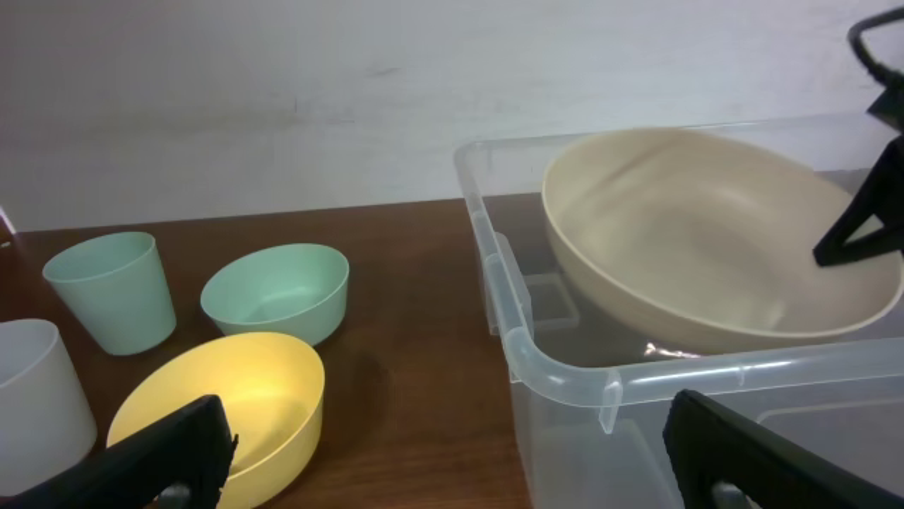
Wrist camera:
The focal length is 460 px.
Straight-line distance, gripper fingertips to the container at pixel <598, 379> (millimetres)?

I estimate 86 mm.

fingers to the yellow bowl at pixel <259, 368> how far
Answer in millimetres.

The yellow bowl is 263 mm away.

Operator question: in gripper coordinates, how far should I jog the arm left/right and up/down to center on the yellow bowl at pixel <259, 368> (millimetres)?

Shift 135 mm to the left and 137 mm down.

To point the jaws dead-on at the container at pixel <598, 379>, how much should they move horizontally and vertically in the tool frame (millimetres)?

The sideways and vertical offset from the gripper's axis to the container at pixel <598, 379> is 52 mm to the right and 39 mm down.

